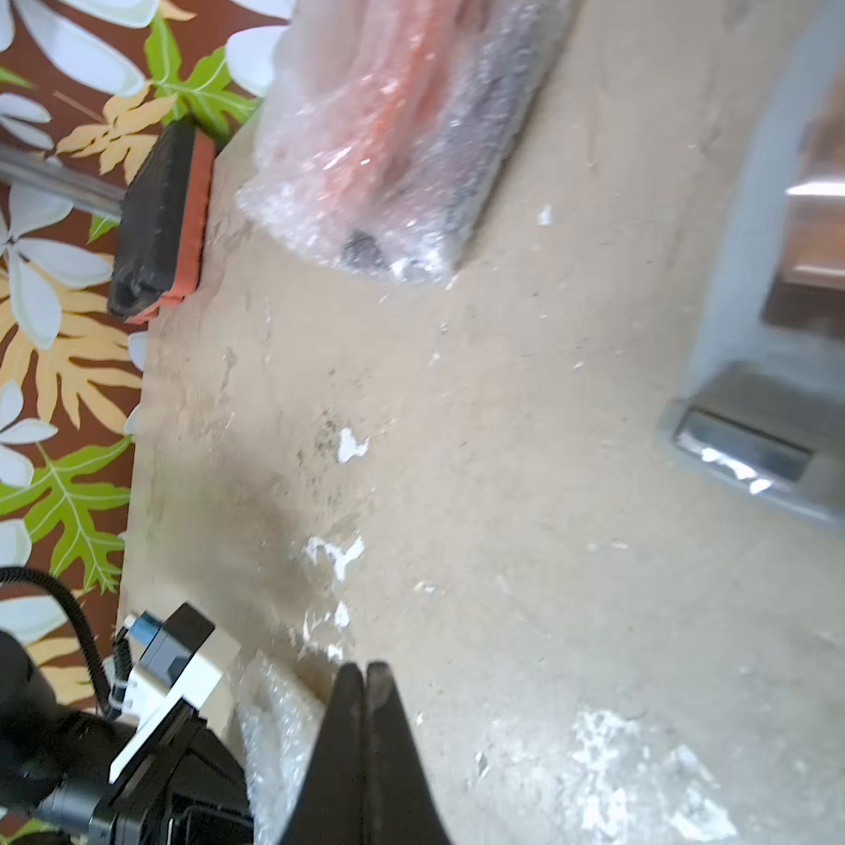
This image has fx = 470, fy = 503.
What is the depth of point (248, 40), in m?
0.47
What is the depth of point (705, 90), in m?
0.17
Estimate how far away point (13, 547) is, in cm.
69.4
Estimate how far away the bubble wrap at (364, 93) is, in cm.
20.4
